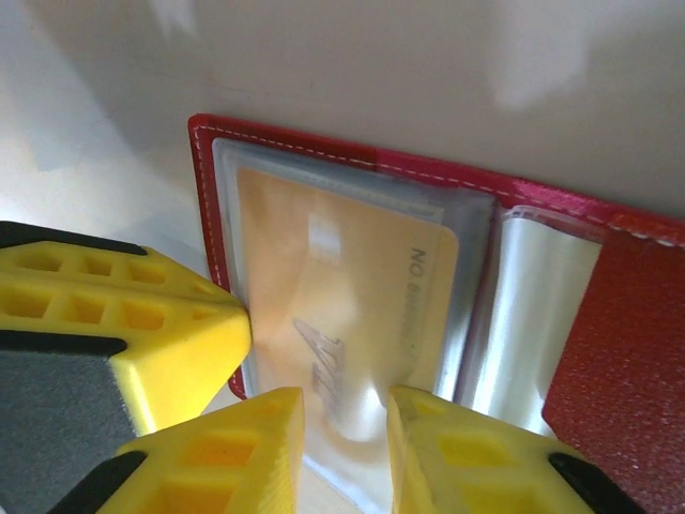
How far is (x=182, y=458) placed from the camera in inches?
2.50

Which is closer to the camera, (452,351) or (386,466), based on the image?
(452,351)

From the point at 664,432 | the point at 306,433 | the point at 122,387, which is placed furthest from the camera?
the point at 306,433

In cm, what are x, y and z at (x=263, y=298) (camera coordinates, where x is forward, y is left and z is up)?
(11.0, 2.0, -1.1)

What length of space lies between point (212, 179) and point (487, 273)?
3.09 inches

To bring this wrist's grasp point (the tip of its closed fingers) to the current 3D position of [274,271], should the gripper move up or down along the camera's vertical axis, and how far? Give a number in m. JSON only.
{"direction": "up", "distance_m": 0.030}

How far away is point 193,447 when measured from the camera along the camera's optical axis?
0.223 feet

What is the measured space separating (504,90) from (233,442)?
7.3 centimetres

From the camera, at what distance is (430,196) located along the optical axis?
72mm

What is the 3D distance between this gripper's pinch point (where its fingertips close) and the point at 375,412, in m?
0.008

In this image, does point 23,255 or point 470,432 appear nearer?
point 470,432

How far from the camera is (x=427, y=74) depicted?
7.3 centimetres

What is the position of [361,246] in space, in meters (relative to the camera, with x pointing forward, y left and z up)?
(0.082, -0.004, 0.002)

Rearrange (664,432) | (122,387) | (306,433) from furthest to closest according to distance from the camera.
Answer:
1. (306,433)
2. (122,387)
3. (664,432)

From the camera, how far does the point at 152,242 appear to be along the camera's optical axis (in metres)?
0.17

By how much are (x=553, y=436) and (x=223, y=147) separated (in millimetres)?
94

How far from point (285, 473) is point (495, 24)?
7.9 cm

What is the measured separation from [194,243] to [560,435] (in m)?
0.12

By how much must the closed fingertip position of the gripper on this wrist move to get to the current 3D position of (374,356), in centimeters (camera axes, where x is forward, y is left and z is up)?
(-0.3, -0.6, 1.2)

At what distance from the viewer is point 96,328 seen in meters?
0.09

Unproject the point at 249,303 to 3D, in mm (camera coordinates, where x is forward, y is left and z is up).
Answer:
(115, 25, -13)

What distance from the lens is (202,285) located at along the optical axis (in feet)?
0.40

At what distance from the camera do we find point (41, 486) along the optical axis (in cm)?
9.4

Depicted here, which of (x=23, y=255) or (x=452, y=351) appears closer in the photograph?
(x=452, y=351)

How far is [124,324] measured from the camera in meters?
0.10

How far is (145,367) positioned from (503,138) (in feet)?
0.28

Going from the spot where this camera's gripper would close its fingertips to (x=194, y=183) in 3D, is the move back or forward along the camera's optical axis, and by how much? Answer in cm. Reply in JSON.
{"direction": "forward", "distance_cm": 3.7}
